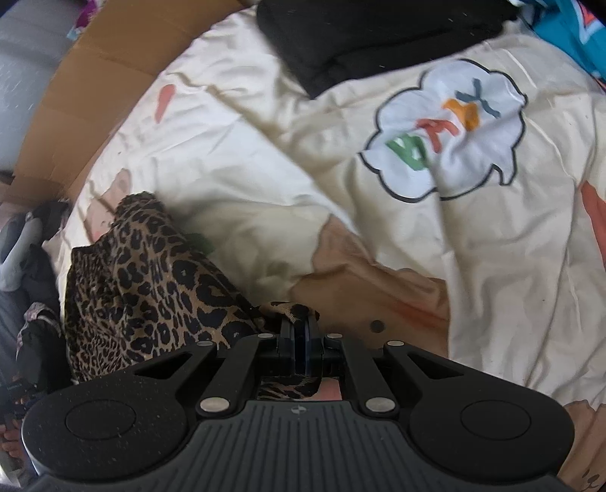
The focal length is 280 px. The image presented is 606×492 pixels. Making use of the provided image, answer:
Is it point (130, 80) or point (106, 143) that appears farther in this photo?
point (106, 143)

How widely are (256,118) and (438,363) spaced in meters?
0.289

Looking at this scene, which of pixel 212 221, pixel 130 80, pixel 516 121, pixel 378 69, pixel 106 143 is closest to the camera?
pixel 516 121

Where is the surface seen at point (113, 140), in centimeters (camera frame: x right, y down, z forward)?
(-39.8, -24.2, 46.3)

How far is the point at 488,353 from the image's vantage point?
16.5cm

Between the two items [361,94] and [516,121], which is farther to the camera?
[361,94]

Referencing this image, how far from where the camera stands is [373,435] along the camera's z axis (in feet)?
0.152

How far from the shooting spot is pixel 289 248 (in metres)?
0.248

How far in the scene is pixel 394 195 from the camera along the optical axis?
0.210 m

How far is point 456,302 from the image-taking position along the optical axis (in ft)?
0.582

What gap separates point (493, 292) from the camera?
16.9cm

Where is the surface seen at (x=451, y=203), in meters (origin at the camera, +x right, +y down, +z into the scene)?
(0.117, -0.039, 0.190)

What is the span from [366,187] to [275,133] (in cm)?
11.3

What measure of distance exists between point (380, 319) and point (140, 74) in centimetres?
58.4

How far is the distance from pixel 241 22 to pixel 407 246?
0.394 m

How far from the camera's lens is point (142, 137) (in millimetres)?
403

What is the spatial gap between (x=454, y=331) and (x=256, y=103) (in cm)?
29.8

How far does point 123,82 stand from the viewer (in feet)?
1.306

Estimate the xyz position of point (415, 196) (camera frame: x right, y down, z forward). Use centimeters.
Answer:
(9.1, -4.5, 20.1)

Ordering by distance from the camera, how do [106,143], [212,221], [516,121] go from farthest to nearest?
[106,143] → [212,221] → [516,121]

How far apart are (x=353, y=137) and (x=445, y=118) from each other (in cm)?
8.5

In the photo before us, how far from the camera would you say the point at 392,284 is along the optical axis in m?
0.205

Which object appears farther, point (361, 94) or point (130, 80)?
point (130, 80)
